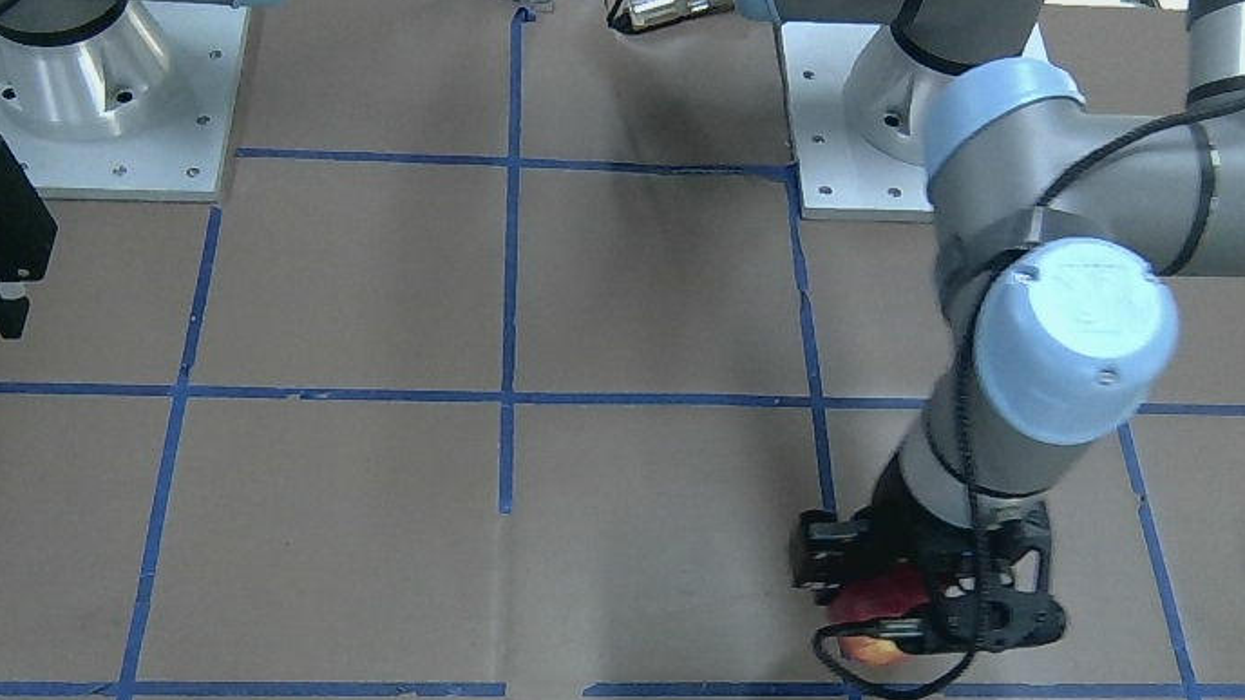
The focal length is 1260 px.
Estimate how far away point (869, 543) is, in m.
0.72
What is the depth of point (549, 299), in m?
1.02
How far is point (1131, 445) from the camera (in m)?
0.97
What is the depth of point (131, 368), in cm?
96.5
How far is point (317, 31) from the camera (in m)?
1.16
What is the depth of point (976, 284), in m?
0.56
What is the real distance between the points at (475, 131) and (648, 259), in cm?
20.4
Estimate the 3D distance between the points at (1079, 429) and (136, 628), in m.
0.63
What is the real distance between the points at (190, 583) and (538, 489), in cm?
25.4
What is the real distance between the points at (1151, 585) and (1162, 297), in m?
0.45
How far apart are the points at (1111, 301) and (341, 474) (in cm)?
58.1
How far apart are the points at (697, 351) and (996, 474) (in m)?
0.45
